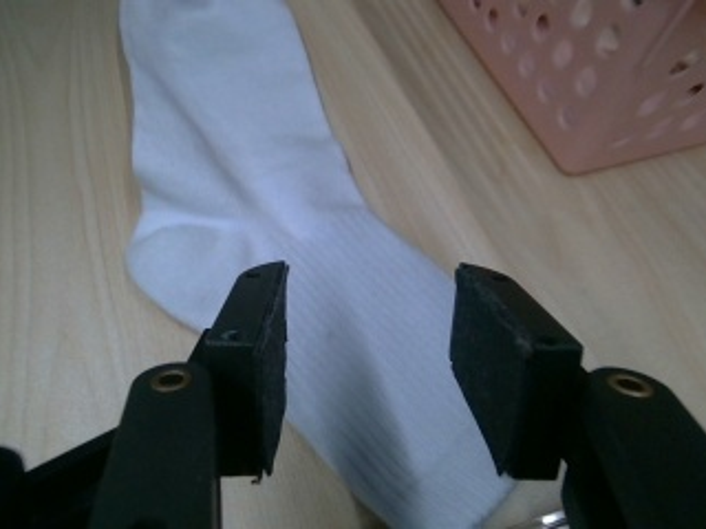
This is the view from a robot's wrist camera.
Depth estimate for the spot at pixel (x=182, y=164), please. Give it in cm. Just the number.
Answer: 19.0
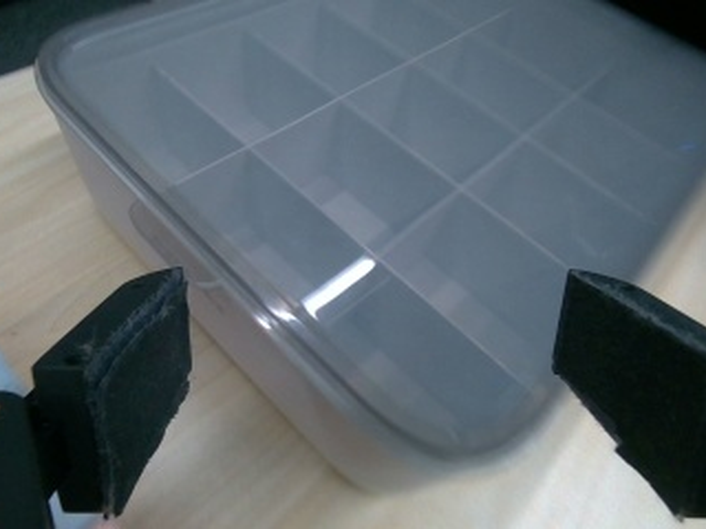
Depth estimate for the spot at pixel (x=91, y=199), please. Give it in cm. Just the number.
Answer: 25.1
